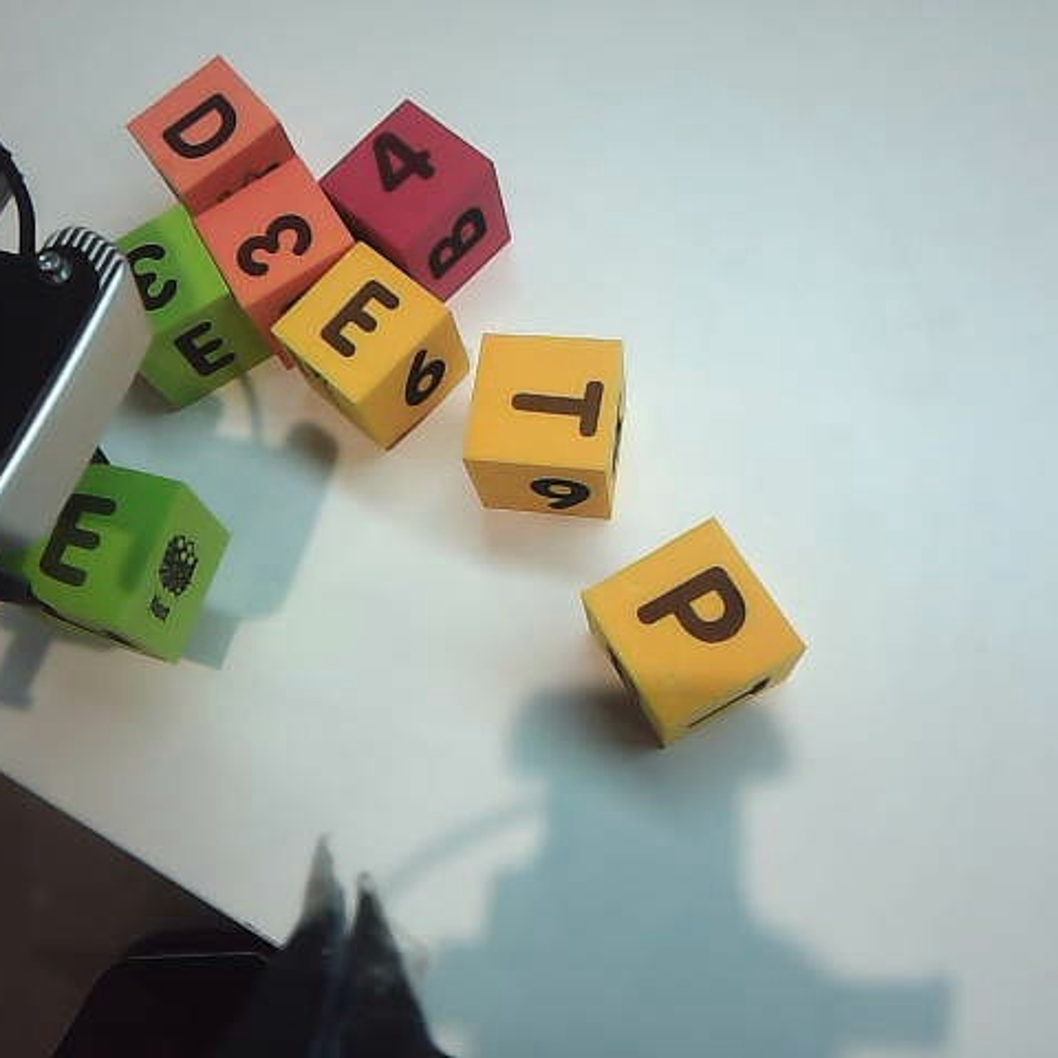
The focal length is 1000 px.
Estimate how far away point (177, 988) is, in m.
0.983
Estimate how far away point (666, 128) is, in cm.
43.4
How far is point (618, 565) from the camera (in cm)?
37.6
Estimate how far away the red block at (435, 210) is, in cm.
40.2
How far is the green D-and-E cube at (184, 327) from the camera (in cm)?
39.7
